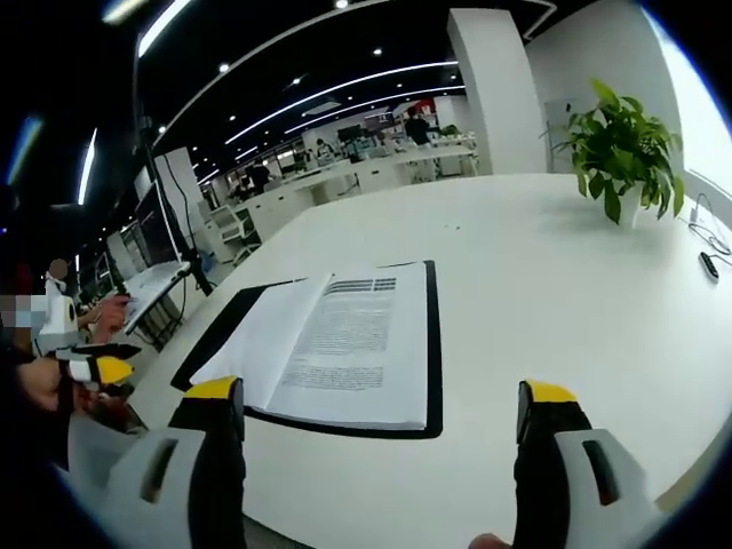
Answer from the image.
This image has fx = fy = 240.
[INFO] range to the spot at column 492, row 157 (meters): 2.2
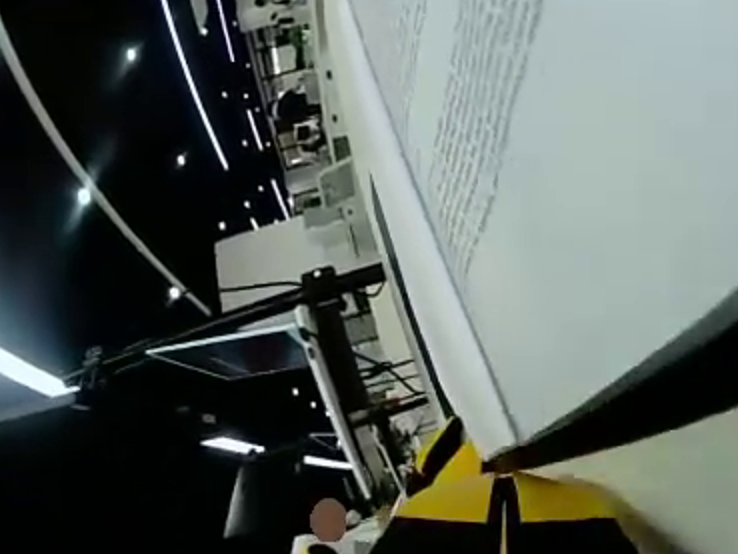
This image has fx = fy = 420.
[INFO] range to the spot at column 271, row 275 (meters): 4.7
